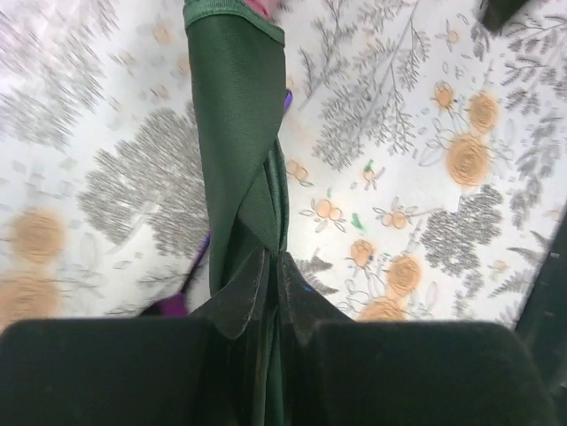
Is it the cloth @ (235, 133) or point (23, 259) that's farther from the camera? My answer is point (23, 259).
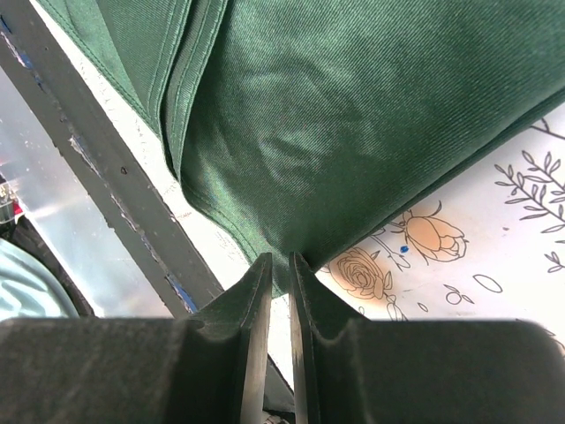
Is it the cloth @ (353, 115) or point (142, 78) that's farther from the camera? My answer is point (142, 78).
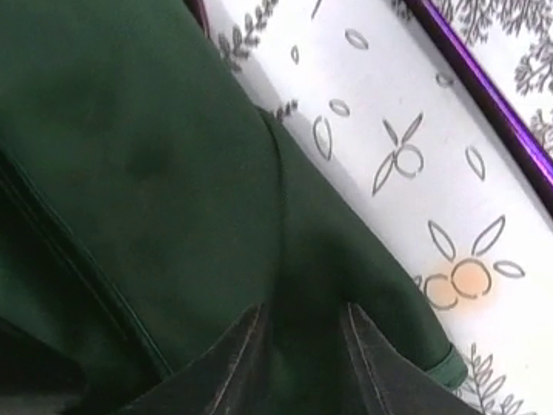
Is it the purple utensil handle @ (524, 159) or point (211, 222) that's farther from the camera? My answer is point (211, 222).
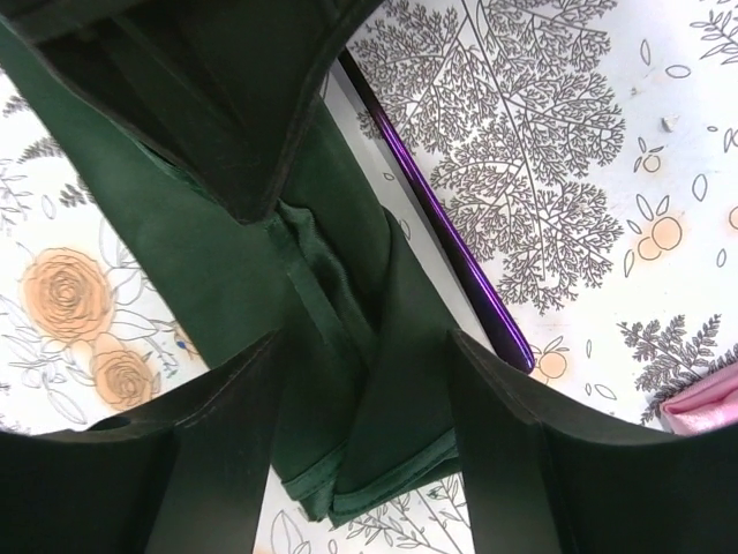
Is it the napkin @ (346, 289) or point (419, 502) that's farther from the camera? My answer is point (419, 502).
